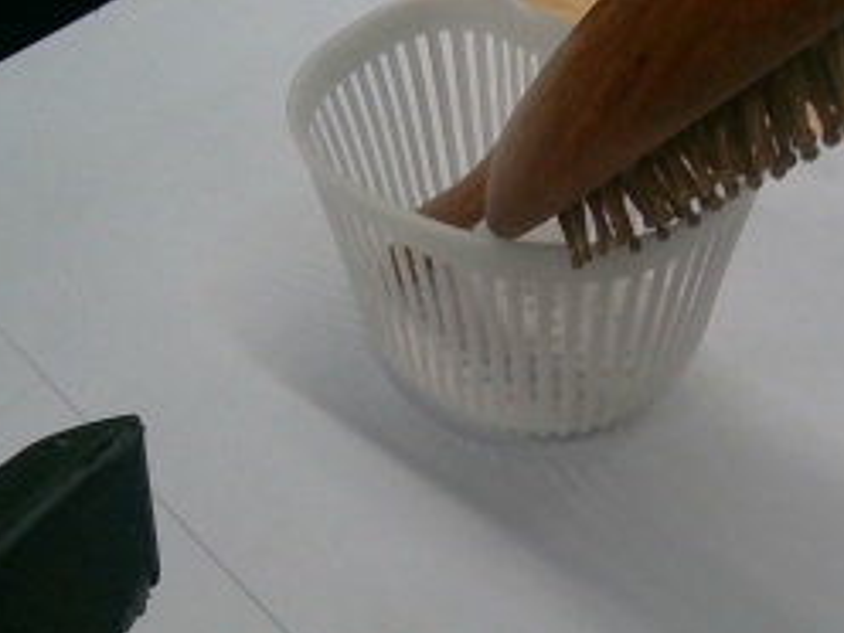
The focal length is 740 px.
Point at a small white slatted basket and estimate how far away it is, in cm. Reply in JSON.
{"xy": [529, 321], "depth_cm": 20.2}
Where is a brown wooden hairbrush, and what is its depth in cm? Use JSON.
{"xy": [682, 79], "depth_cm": 11.2}
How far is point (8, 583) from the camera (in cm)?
6.4
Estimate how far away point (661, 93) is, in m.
0.116
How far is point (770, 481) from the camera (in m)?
0.234
